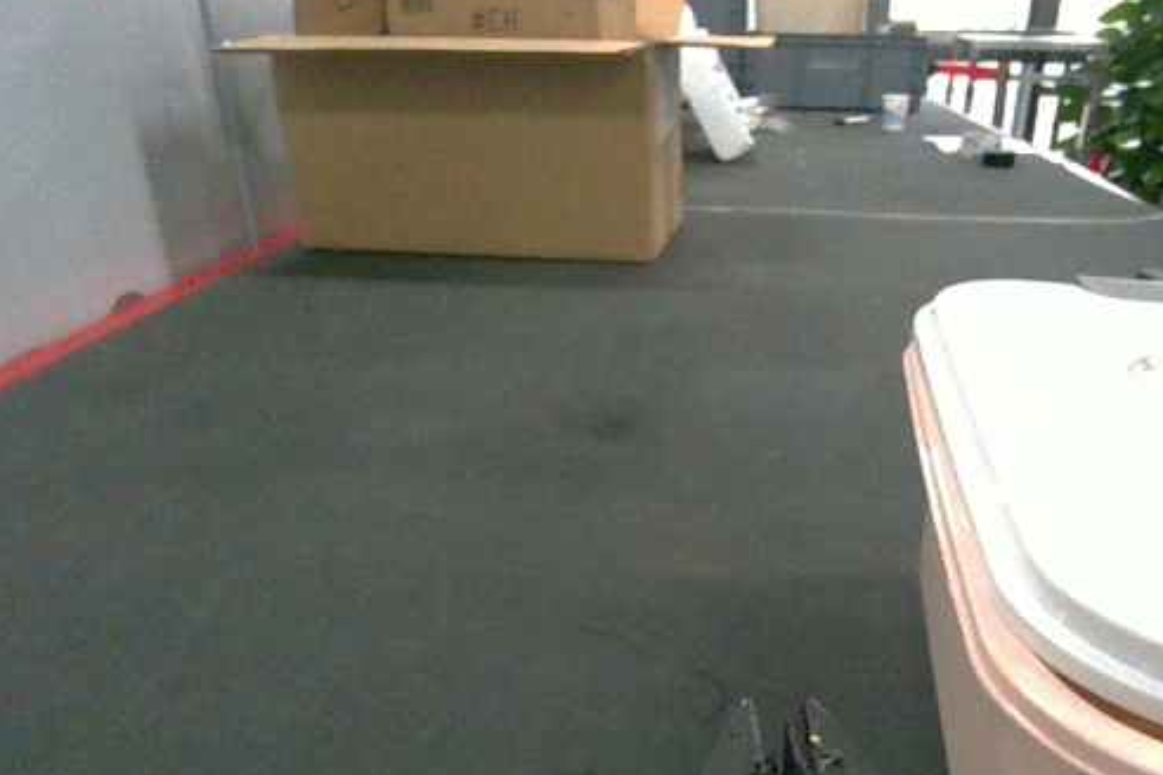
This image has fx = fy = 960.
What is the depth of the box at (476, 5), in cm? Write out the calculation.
Actual size ~ 29.6 cm
Opposite edges: (386, 5), (634, 5)
Apparent size = 634 - 386 = 248 px
Depth = focal length * actual size / apparent size = 960 * 29.6 / 248 = 114.6 cm
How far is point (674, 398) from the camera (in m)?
0.795
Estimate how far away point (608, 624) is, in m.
0.507
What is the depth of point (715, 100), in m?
1.894
